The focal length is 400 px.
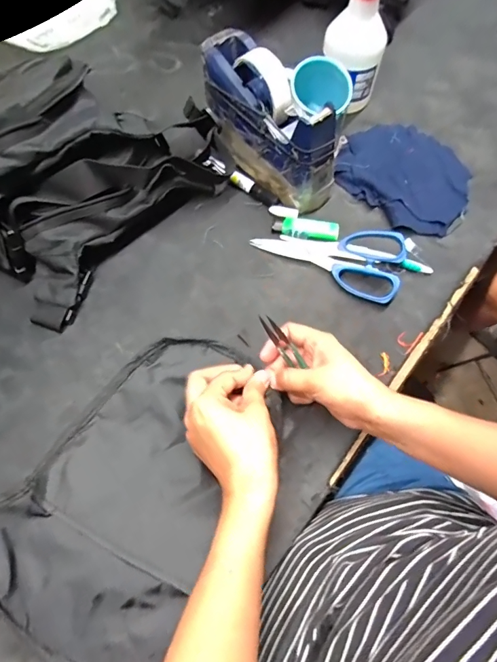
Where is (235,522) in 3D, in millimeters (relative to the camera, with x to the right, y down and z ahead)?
(-9, 137, 288)

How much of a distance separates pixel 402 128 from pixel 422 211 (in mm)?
148

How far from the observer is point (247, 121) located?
476 mm

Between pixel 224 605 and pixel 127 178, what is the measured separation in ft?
1.38

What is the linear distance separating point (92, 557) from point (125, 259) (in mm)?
317

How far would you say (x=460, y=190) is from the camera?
1.728 feet

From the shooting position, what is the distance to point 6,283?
19.15 inches

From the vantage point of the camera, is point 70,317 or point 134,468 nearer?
point 134,468

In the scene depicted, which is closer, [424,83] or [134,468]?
[134,468]

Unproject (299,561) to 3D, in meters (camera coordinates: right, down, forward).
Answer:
(0.045, 0.201, 0.353)

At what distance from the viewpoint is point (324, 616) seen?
0.975ft

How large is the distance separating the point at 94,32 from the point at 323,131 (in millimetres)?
470

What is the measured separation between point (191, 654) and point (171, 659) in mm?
17

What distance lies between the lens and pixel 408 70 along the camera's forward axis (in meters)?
0.62

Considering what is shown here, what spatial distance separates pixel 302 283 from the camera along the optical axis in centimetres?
47.4

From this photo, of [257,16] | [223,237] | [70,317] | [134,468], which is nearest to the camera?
[134,468]

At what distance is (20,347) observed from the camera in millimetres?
444

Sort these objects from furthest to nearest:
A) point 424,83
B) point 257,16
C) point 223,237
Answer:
1. point 257,16
2. point 424,83
3. point 223,237

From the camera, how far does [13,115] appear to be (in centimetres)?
39.0

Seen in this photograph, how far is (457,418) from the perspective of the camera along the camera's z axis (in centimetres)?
33.5

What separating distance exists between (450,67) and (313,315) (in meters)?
0.49

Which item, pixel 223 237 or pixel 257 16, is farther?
pixel 257 16

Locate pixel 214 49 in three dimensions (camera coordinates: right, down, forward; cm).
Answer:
(-3.9, -32.9, 47.3)
